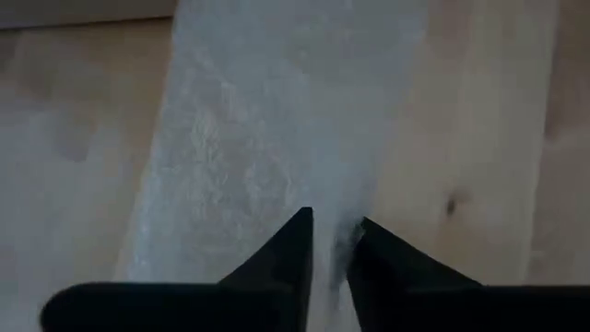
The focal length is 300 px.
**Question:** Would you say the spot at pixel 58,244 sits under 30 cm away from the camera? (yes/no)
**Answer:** yes

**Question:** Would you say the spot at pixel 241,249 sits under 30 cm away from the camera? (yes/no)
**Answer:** yes

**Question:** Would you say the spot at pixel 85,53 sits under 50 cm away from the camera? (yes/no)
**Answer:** yes

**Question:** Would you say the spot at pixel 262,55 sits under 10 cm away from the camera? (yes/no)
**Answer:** no

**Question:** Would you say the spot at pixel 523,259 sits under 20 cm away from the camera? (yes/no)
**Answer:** yes

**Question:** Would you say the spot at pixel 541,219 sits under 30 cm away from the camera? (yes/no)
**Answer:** yes

